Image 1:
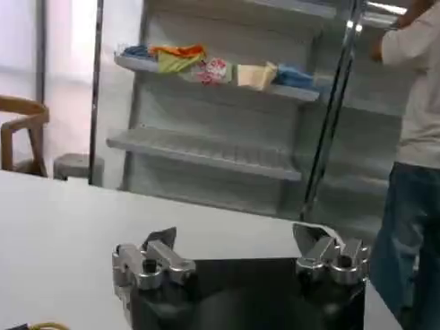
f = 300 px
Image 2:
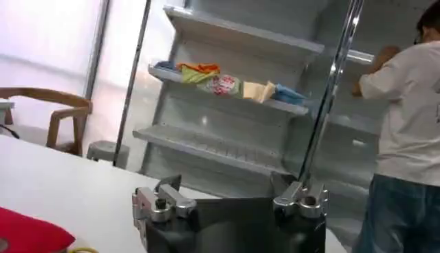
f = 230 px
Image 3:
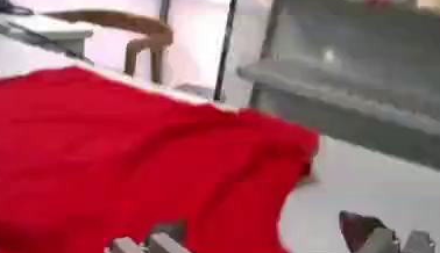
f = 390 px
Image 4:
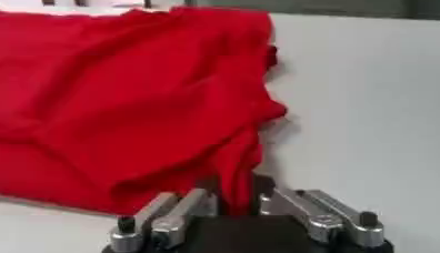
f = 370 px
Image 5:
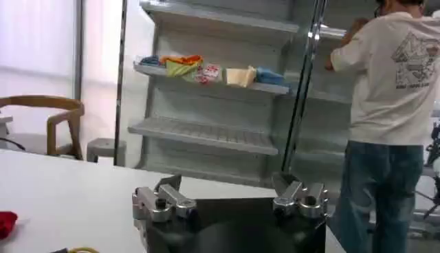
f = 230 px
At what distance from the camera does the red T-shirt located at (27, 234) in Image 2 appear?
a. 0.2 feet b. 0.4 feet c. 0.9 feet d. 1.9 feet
c
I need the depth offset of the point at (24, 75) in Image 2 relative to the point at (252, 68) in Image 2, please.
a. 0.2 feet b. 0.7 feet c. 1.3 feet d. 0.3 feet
c
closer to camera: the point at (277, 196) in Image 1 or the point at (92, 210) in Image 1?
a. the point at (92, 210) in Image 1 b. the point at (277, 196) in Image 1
a
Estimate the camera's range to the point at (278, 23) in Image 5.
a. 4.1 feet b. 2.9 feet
a
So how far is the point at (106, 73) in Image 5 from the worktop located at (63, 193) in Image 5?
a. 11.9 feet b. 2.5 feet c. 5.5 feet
c
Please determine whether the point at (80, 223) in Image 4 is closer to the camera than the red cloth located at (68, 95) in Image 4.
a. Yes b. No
a
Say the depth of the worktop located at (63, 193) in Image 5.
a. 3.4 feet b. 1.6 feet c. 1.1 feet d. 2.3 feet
b
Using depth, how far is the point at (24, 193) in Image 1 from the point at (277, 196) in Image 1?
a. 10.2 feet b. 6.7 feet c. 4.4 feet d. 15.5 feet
c
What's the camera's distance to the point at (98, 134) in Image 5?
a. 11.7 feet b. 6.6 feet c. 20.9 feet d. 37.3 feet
b
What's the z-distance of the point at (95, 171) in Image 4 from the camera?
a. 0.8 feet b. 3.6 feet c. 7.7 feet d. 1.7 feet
a
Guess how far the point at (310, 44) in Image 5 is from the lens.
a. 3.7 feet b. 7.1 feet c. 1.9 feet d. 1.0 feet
a
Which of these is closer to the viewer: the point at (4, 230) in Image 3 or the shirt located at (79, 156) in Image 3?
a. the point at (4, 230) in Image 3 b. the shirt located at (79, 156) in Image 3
a
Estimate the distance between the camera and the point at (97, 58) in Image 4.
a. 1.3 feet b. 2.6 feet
a
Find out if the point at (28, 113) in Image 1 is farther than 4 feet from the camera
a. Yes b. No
a
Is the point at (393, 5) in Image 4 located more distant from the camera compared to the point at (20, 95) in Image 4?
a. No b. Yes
b
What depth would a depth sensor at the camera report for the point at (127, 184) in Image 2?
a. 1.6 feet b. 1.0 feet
a
